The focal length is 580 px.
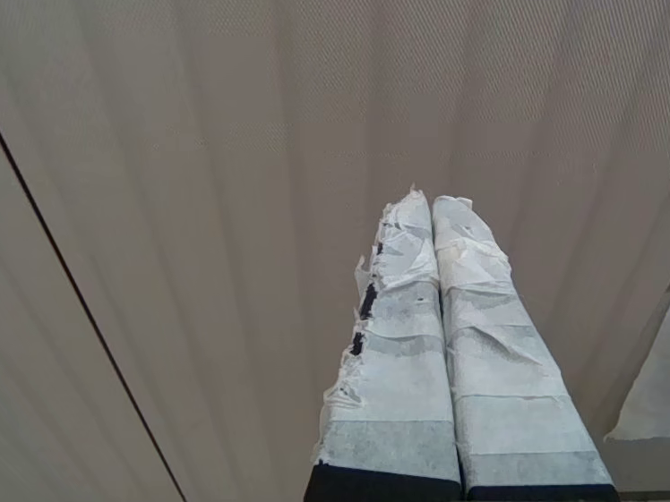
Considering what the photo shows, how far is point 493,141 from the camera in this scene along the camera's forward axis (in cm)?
31.6

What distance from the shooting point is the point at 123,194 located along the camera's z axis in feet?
1.141

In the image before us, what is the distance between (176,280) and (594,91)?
28.1 centimetres

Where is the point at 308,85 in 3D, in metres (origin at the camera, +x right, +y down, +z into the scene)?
(-0.013, -0.083, 0.295)

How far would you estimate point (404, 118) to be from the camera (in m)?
0.307

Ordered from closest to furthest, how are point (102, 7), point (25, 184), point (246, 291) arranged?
point (102, 7)
point (25, 184)
point (246, 291)

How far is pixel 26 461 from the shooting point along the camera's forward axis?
1.991ft

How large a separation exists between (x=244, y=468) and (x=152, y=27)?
18.09 inches

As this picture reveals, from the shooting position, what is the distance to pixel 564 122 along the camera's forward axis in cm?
30.5

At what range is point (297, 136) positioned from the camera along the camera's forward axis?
1.037 ft

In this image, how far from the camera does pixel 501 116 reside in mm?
305

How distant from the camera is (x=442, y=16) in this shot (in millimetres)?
268

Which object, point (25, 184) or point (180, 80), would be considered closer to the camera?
point (180, 80)

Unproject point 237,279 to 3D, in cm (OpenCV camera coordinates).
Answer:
(-6.4, 1.9, 39.7)

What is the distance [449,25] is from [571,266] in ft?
0.635

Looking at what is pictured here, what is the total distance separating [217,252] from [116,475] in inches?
14.66

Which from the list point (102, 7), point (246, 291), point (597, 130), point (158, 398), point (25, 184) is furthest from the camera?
point (158, 398)

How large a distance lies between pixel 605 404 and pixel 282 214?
1.249 ft

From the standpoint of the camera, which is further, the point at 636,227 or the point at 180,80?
the point at 636,227

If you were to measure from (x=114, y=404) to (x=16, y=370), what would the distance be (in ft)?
0.264

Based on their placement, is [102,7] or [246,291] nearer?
[102,7]

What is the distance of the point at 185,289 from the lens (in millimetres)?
405

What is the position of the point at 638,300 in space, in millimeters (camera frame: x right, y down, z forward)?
(220, 36, 407)
